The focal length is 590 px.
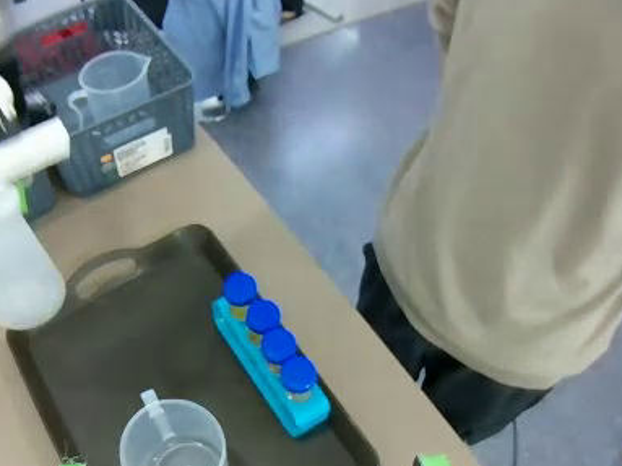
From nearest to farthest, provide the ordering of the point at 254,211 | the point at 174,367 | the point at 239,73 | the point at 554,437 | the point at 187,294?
the point at 174,367
the point at 187,294
the point at 254,211
the point at 554,437
the point at 239,73

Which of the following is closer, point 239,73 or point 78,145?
point 78,145

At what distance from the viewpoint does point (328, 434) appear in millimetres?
612

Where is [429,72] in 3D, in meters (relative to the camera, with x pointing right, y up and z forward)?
(0.518, 0.698, 2.466)

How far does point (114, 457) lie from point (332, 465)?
0.237 m

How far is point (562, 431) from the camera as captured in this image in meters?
1.540

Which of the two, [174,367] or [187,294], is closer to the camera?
[174,367]

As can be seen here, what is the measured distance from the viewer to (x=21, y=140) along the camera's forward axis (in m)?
0.327

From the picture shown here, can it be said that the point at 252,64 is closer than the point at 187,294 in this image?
No

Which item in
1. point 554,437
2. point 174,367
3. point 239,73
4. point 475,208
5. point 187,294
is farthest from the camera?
point 239,73

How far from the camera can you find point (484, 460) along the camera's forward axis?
4.872 feet

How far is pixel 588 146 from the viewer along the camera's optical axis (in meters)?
0.459

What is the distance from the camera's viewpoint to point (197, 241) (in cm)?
74.2

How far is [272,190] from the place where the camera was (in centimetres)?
200.8

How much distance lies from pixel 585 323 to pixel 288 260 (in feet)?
1.214

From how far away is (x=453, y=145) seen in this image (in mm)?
585

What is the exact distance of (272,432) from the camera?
609 millimetres

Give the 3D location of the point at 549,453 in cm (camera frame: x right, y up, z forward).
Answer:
(69.2, -60.0, 149.8)

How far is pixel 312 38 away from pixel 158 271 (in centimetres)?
207.7

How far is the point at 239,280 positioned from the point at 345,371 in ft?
0.564

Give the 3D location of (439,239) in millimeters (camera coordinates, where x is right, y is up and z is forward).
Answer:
(142, -5, 642)

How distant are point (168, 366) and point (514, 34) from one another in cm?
50.0

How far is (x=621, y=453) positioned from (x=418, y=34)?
6.442 feet
